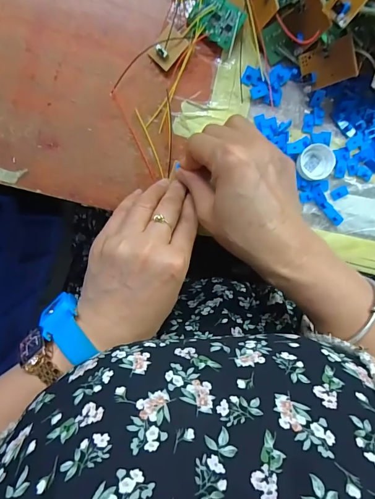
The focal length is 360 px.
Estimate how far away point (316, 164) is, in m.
0.32
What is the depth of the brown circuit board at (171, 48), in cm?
30.9
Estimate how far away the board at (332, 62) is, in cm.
30.0
